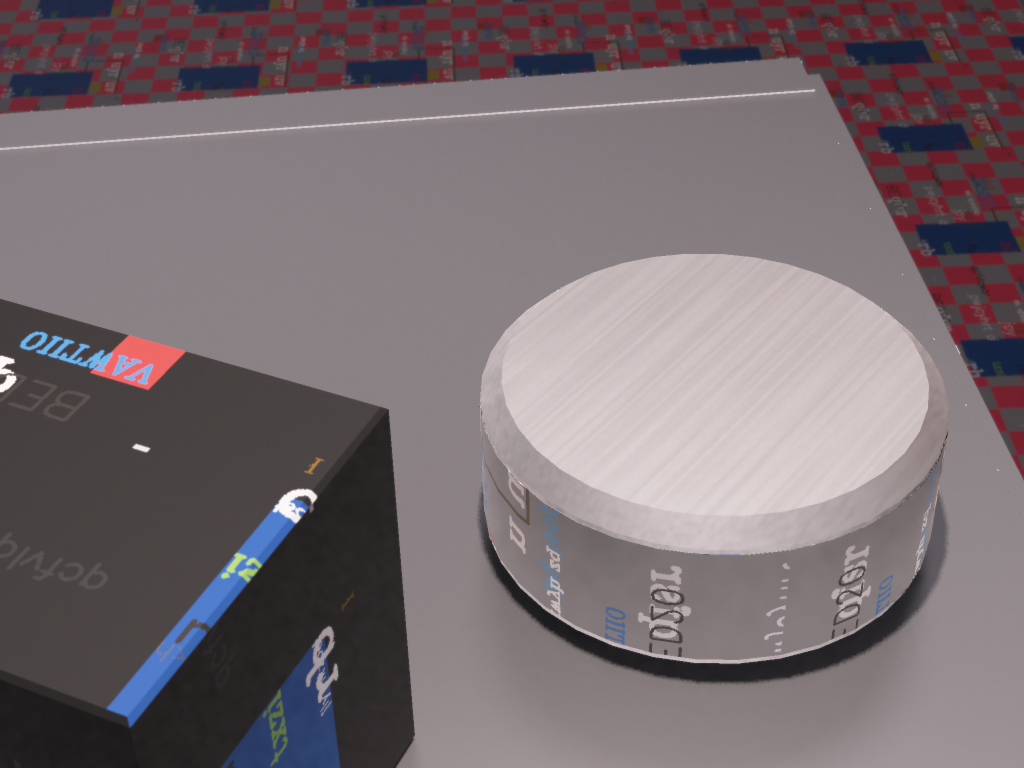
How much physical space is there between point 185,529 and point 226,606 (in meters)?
0.016

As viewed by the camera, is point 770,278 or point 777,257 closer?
point 770,278

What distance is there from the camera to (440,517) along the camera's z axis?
1.151 feet

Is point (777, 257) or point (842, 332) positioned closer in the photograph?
point (842, 332)

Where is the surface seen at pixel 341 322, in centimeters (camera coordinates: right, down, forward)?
(-3.8, -1.4, 40.2)

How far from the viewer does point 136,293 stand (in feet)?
1.352

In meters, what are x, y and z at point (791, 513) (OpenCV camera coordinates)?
(0.046, 0.021, 0.298)

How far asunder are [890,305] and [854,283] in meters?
0.011

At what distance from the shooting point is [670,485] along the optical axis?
0.997 ft

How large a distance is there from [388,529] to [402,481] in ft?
0.281

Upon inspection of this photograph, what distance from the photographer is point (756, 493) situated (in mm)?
302

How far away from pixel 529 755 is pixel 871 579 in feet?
0.218

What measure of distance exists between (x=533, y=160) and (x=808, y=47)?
2.567 metres

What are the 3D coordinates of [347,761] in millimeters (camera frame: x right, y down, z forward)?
(-26, 59, 282)

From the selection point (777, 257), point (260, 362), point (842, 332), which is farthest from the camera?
point (777, 257)

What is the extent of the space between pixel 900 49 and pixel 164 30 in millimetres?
1214

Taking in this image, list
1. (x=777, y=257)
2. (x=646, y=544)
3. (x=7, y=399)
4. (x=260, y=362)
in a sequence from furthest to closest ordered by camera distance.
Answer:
1. (x=777, y=257)
2. (x=260, y=362)
3. (x=646, y=544)
4. (x=7, y=399)

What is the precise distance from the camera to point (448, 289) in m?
0.411

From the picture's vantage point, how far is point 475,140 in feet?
1.518

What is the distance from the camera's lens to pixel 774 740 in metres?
0.305

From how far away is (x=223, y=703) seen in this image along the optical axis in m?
0.237

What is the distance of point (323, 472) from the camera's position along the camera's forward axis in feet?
0.822

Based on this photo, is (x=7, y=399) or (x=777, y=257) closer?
(x=7, y=399)
